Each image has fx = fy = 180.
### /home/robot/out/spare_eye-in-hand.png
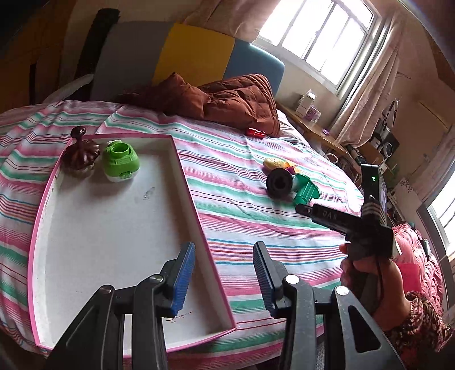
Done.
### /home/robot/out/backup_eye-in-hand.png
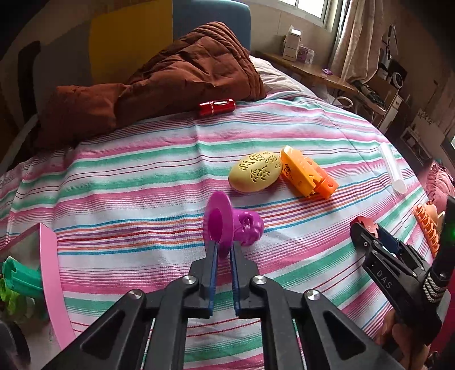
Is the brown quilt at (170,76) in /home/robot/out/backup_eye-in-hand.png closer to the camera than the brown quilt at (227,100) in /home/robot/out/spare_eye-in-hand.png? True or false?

True.

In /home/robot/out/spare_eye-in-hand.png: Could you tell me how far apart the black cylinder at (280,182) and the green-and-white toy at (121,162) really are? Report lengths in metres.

0.273 metres.

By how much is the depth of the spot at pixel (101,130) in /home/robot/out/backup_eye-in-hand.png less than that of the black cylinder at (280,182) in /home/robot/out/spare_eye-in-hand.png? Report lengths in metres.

0.110 metres.

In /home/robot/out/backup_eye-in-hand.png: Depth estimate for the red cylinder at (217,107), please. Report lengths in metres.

0.259 metres.

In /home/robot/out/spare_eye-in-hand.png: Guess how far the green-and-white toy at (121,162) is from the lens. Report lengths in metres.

0.191 metres.

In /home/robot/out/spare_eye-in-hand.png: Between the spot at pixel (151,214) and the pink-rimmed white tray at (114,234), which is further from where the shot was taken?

The spot at pixel (151,214).

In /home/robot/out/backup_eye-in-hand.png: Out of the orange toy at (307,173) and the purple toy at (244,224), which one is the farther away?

The orange toy.

